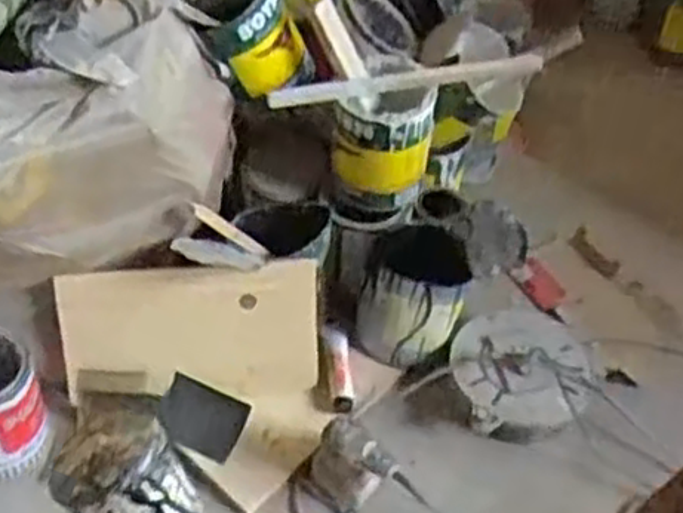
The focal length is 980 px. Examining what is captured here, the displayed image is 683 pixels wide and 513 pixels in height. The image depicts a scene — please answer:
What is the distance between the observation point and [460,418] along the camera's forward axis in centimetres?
159.0

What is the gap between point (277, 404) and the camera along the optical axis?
64.97 inches

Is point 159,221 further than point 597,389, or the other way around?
point 597,389

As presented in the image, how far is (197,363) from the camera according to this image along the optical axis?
5.200 feet

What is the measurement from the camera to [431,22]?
1.762 m

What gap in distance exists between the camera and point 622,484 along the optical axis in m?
1.576

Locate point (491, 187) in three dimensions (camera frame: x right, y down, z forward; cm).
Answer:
(30.4, -14.2, 205.2)

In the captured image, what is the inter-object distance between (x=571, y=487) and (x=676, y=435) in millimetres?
181

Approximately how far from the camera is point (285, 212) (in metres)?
1.672

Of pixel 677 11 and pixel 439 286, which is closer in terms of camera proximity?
pixel 439 286

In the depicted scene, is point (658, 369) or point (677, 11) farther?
point (677, 11)

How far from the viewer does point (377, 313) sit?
1.618 metres

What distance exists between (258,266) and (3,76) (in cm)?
49.0

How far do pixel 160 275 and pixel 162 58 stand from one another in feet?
1.079

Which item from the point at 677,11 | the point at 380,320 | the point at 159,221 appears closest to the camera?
the point at 159,221

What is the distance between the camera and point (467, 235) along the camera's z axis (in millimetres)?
1676

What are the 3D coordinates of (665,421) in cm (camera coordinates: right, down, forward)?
(50.7, 25.9, 161.2)

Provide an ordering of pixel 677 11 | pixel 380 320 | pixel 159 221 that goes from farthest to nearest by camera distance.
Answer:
pixel 677 11, pixel 380 320, pixel 159 221

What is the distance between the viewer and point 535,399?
62.94 inches

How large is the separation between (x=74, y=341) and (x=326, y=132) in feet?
1.725

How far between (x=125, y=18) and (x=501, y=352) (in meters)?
0.806

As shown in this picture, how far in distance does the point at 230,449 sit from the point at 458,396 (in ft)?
1.227

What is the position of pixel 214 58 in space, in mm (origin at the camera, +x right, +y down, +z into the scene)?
(-196, -304, 1490)
